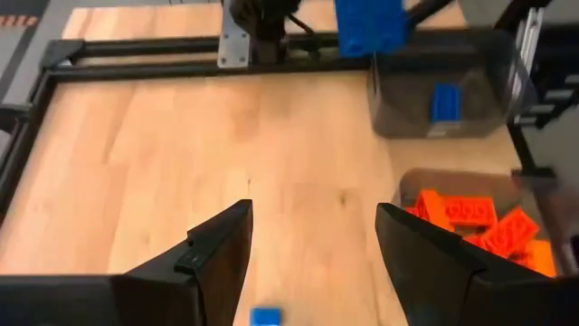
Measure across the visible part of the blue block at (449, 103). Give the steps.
True span: about 4.1 cm
Edge pixels: (431, 103), (460, 103)
Span in the image = 460 - 431 = 29 px
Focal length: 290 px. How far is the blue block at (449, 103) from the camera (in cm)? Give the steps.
Distance = focal length * true span / span in the image = 290 * 4.1 / 29 = 41.0 cm
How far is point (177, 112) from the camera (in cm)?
46.2
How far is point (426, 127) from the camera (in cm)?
39.7
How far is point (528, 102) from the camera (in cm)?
36.1
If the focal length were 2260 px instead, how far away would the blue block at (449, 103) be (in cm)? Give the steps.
Distance = focal length * true span / span in the image = 2260 * 4.1 / 29 = 319.5 cm
